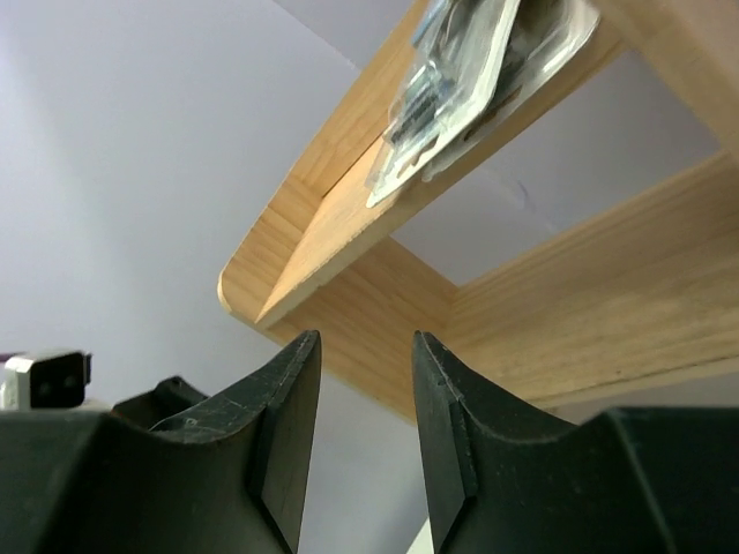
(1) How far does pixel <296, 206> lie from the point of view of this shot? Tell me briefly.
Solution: In this image, the depth of pixel <296, 206> is roughly 52.5 centimetres.
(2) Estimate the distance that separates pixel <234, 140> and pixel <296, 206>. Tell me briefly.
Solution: The Euclidean distance from pixel <234, 140> to pixel <296, 206> measures 19.5 centimetres.
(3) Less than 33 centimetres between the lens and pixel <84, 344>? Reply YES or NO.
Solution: NO
